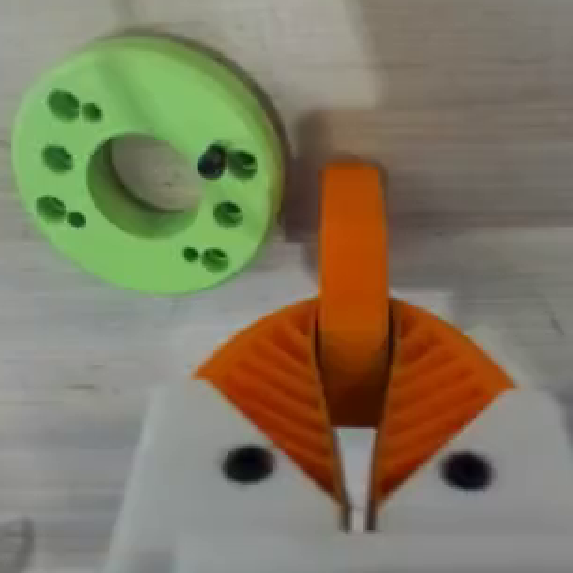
Planning a pinch grasp on the green disc: how wide is it?
A) 16.0 cm B) 4.5 cm C) 30.2 cm D) 8.5 cm
Answer:
D)
Quick one: depth of the green disc?
A) 12.1 cm B) 20.6 cm C) 59.7 cm D) 35.1 cm
Answer:
B)
